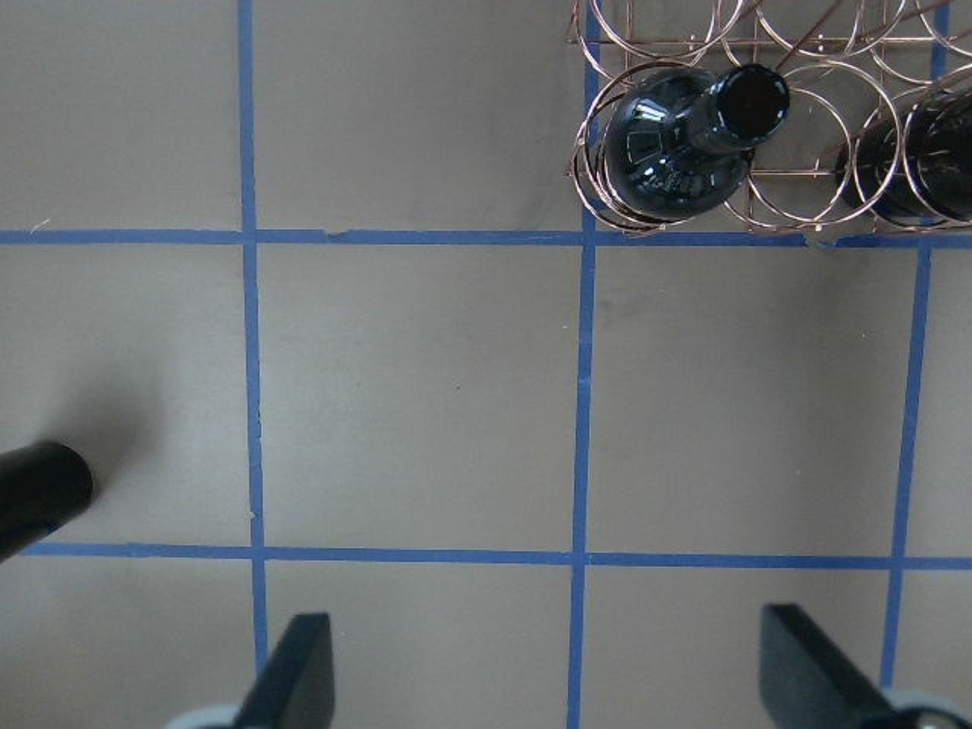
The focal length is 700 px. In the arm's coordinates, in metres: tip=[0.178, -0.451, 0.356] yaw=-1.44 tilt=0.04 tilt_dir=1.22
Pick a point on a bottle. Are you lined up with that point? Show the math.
Bottle: at (684, 132)
Spot straight below the gripper: (526, 407)
Offset right in the image: about 0.065 m
Offset up in the image: about 0.143 m
Image right, in the arm's axes = (cos(yaw), sin(yaw)) = (cos(-1.44), sin(-1.44)) = (0.130, -0.991)
Image up, in the arm's axes = (-sin(yaw), cos(yaw)) = (0.991, 0.130)
Move = offset right * image right + offset up * image up = 0.065 * (0.130, -0.991) + 0.143 * (0.991, 0.130) = (0.150, -0.046) m
Target = tip + move = (0.178, -0.451) + (0.150, -0.046) = (0.328, -0.497) m
Length of the move = sqrt(0.150^2 + (-0.046)^2) = 0.157 m
Lined up (within 0.02 m)? 0.157 >= 0.02, so no
